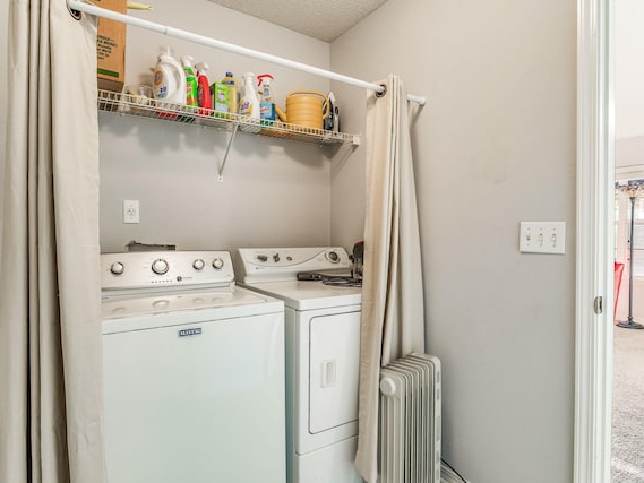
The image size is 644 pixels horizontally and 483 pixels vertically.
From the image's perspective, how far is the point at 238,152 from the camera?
2.22 metres

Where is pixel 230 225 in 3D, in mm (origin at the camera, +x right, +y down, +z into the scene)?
(-544, -95, 2199)

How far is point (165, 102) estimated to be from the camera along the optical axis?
5.42 feet

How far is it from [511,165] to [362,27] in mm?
1370

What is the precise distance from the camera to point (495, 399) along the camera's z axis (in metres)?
1.51

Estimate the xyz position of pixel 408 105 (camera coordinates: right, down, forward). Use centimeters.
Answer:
(44, -69, 185)

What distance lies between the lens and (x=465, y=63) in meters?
1.62

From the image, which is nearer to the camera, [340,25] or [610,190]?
[610,190]

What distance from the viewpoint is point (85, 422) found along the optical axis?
106 centimetres

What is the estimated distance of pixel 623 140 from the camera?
481 centimetres

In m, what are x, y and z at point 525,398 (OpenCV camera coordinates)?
(0.79, 0.61, 1.41)

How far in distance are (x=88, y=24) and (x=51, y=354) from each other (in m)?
0.98

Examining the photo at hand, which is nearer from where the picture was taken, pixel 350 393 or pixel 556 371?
pixel 556 371

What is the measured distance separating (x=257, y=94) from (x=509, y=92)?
1.23m

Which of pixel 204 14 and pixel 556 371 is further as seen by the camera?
pixel 204 14

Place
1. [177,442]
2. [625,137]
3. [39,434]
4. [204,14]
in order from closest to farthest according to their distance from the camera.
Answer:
[39,434] < [177,442] < [204,14] < [625,137]

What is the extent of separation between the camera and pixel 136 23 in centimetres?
122

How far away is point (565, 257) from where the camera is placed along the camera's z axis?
1285 millimetres

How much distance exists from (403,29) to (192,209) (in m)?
1.51

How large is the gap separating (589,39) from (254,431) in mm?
1832

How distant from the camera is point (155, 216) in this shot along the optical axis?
1984mm

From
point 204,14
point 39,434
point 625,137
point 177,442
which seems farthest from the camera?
point 625,137

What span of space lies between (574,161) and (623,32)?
1882 millimetres
